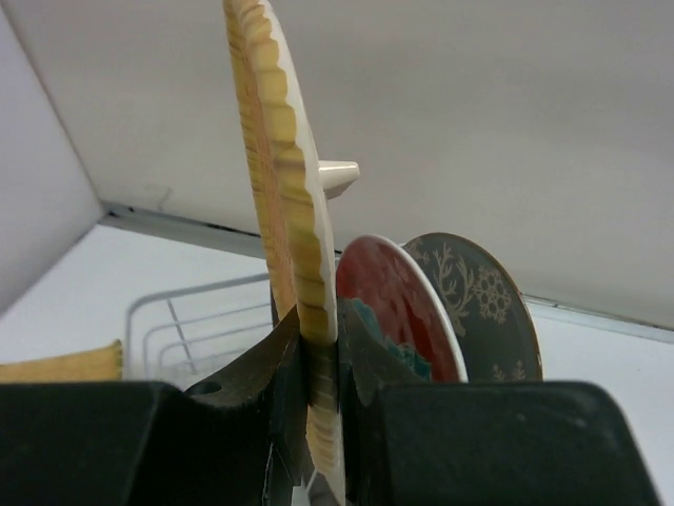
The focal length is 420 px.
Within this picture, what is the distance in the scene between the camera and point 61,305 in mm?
498

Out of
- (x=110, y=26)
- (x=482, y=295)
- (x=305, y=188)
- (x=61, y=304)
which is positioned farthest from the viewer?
(x=61, y=304)

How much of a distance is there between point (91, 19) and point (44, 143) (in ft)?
0.576

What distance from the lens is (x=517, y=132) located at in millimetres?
431

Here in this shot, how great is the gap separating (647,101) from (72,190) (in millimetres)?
701

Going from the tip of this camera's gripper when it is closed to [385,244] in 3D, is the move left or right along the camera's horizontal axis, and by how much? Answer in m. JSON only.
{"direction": "right", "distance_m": 0.038}

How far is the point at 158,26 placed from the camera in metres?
0.440

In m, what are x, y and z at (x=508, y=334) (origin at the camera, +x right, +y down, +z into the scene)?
(0.111, 0.052, 0.273)

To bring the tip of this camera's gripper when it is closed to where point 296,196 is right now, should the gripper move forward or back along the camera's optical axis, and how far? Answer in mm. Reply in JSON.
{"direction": "back", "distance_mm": 58}

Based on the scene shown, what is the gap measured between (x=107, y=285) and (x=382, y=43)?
43.4 cm

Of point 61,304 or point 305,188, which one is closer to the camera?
point 305,188

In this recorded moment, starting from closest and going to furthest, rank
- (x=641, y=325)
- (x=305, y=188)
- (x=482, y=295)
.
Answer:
(x=305, y=188) → (x=482, y=295) → (x=641, y=325)

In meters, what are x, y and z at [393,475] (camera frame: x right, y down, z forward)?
(0.004, 0.016, 0.030)

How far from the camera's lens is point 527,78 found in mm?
395

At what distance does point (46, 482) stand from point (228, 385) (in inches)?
1.84

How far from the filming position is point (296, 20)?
1.336 feet

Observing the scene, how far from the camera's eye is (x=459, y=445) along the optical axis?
0.030m

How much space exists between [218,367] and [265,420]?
418mm

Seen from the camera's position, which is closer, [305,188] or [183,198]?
[305,188]

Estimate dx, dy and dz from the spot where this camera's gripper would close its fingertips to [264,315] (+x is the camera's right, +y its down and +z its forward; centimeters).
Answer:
(-8.6, 5.4, 36.3)

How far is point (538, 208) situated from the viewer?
0.483 meters

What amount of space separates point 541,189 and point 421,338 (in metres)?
0.295

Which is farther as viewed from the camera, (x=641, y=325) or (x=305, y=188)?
(x=641, y=325)

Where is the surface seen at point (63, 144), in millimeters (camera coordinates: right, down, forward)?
(-373, -151, 558)

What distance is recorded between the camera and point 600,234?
19.15 inches

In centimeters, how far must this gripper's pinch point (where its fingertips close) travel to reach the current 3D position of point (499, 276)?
17.8

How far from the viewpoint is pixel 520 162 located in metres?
0.452
